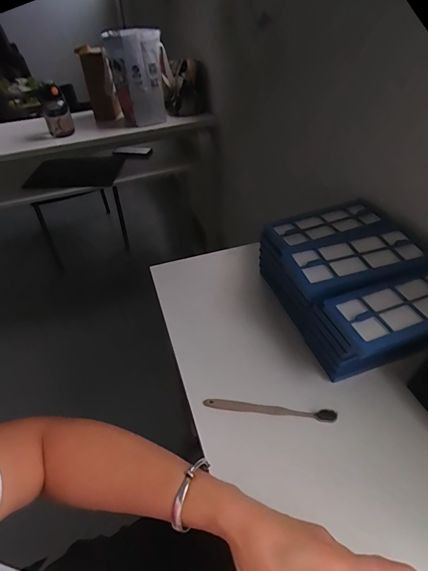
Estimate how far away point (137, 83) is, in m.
1.105
